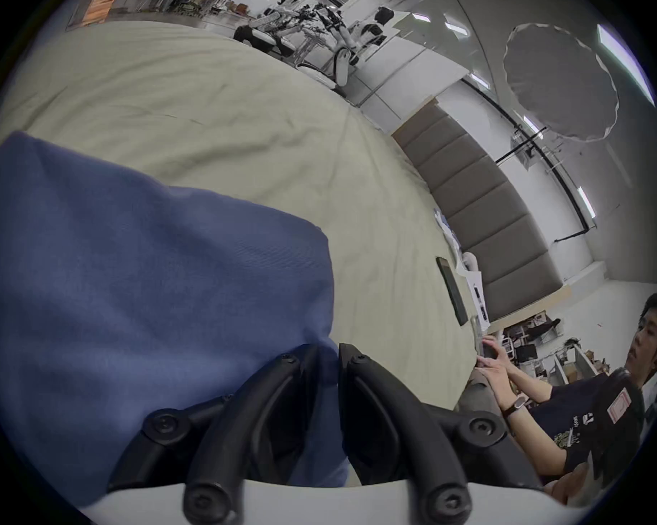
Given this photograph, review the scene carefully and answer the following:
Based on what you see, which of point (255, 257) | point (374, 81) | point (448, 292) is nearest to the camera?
point (255, 257)

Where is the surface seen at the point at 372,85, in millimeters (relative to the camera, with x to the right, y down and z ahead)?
(740, -2942, 2506)

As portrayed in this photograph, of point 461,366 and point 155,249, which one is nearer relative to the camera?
point 155,249

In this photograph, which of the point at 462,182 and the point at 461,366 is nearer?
the point at 461,366

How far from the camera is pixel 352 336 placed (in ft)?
0.51

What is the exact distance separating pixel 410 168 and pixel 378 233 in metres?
0.72

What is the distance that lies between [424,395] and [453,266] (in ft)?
1.40

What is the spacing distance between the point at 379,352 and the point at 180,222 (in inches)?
7.31

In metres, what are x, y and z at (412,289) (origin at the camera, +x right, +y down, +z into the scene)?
(0.119, 0.039, 0.274)

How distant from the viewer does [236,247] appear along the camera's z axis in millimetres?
102

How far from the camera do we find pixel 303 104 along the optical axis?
36.5cm

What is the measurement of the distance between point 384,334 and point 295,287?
0.12 metres

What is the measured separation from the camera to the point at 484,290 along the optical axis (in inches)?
25.85

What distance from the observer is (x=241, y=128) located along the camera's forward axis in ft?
0.62

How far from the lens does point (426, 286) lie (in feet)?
1.04

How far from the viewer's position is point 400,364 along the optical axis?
7.44 inches

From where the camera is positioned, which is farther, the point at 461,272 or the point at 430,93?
the point at 430,93

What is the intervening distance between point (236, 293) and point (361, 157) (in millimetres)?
413

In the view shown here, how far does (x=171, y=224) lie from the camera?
0.08 metres

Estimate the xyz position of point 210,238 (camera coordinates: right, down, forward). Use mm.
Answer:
(-61, -12, 93)

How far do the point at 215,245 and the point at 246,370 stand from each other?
6.5 cm

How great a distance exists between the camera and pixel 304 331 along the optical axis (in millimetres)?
114

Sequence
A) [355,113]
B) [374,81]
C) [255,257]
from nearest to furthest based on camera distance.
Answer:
[255,257]
[355,113]
[374,81]
